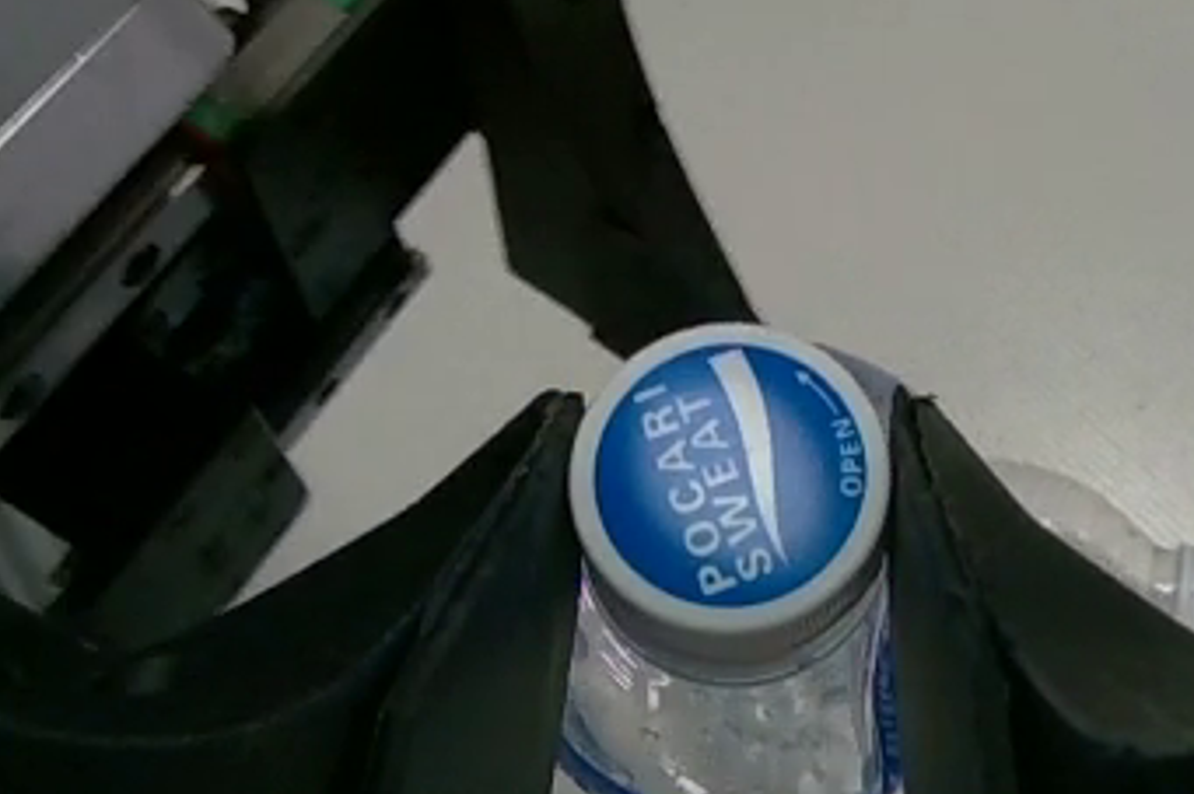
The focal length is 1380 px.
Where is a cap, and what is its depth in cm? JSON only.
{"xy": [733, 459], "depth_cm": 12.7}
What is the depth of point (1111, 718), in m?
0.066
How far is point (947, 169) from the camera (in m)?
0.513
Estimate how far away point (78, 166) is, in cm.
12.2
